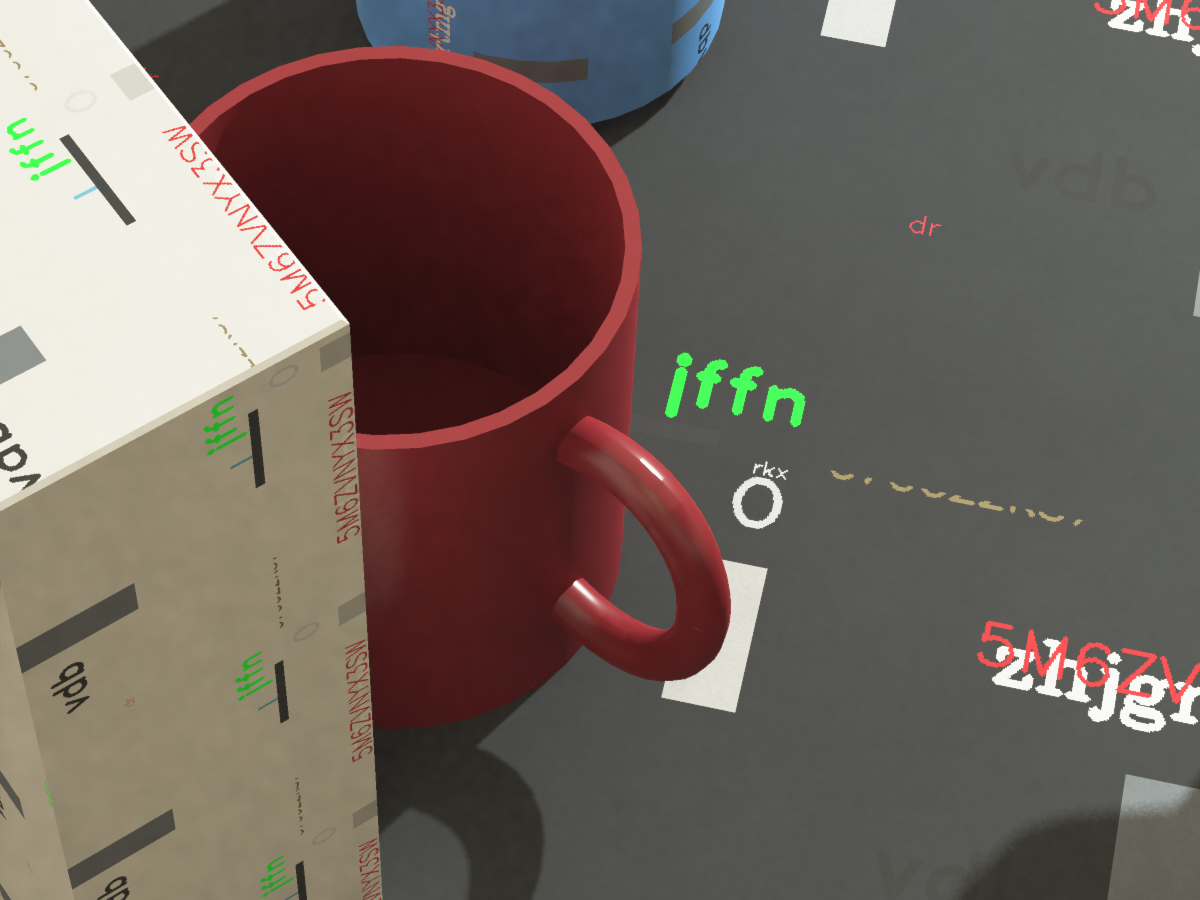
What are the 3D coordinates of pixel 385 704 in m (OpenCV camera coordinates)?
(-0.042, 0.050, 0.640)

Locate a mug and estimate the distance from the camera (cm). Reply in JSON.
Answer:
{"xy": [460, 327], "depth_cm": 68.3}

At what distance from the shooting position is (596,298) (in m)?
0.636

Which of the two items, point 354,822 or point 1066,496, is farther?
point 1066,496

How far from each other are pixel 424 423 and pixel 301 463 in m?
0.202

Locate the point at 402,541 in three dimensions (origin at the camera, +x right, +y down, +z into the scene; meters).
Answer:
(-0.036, 0.016, 0.591)

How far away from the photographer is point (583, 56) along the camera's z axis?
0.708m

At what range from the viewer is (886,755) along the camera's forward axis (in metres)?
0.648

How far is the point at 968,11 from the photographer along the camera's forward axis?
0.757 meters

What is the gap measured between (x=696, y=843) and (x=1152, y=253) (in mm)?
178

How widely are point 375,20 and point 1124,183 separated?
170mm

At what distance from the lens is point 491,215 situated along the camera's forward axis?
64.8 cm

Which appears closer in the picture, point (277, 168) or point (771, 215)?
point (277, 168)

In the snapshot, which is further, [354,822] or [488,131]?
[488,131]

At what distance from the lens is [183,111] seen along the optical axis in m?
0.734

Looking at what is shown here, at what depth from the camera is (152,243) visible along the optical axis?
0.469 m

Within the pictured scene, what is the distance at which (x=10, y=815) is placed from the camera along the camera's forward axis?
1.820 ft

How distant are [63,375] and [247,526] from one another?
0.044 meters
